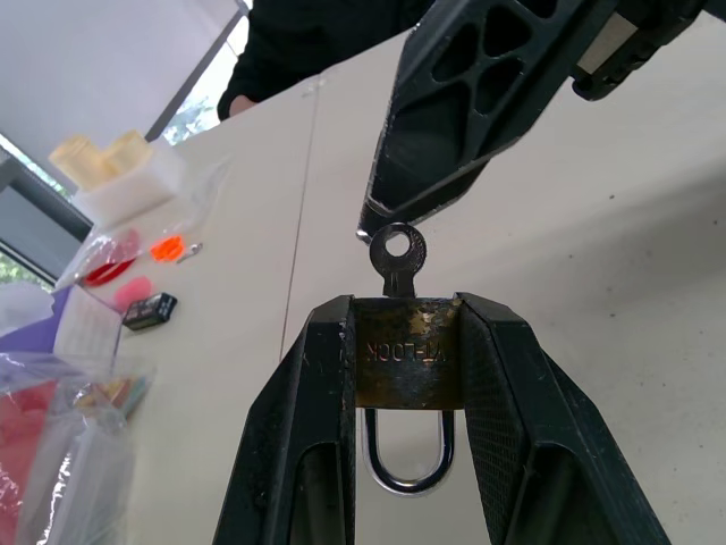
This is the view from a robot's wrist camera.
Pixel (20, 128) farther than pixel (478, 461) by? No need to be exact.
Pixel (20, 128) is 74cm farther back.
Tell me the distance between pixel (686, 437) and the small yellow-brass padlock located at (407, 366). No need to be exact.
Somewhere around 16cm.
checking depth order, pixel (162, 442) or the small yellow-brass padlock located at (407, 366) nearer the camera?
That would be the small yellow-brass padlock located at (407, 366).
How far from the camera would you say pixel (639, 359) is? No need to be exact.
About 20cm.
Find the distance between pixel (639, 359) and pixel (20, 128). No need to be exact.
~104cm
What's the distance from my viewpoint to pixel (445, 178)? No need to be exact.
Around 9cm.
